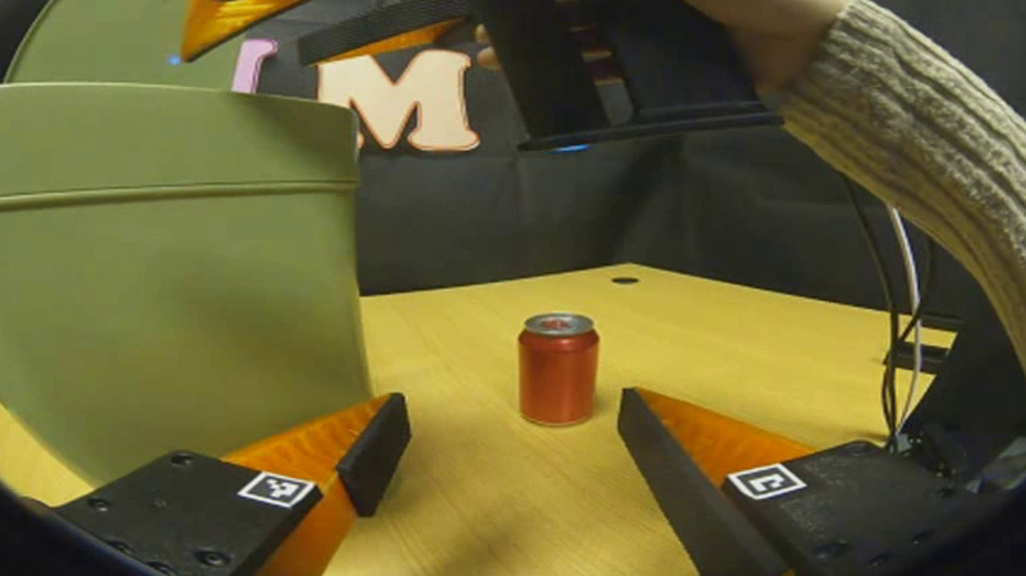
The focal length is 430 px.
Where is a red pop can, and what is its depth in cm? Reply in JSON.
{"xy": [559, 368], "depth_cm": 29.1}
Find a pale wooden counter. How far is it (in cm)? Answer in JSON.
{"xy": [483, 500], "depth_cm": 21.6}
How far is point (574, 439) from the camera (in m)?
0.290
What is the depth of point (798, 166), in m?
0.797
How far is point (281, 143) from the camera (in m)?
0.150
